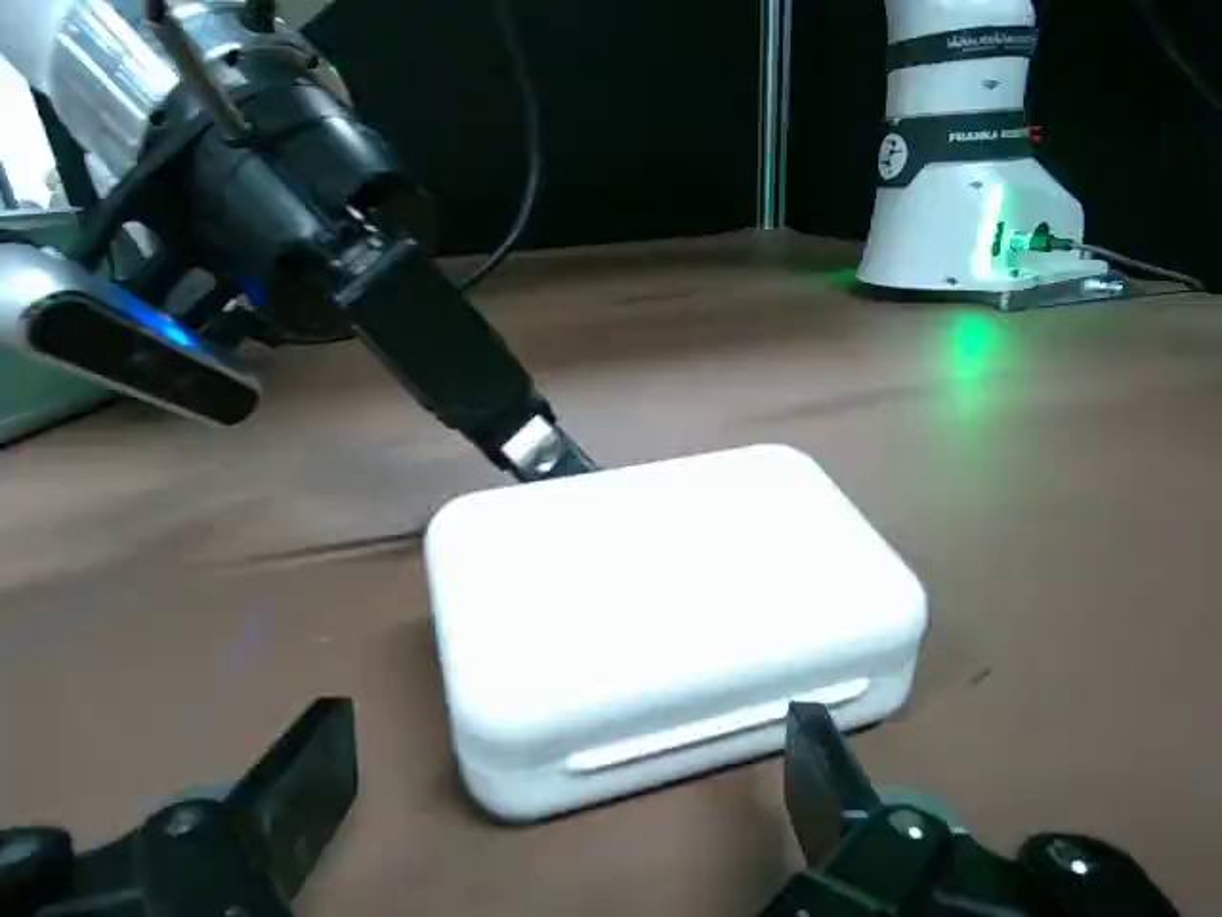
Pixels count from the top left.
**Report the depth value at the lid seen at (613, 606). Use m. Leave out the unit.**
0.161

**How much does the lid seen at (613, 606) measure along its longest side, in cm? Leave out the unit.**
10.7

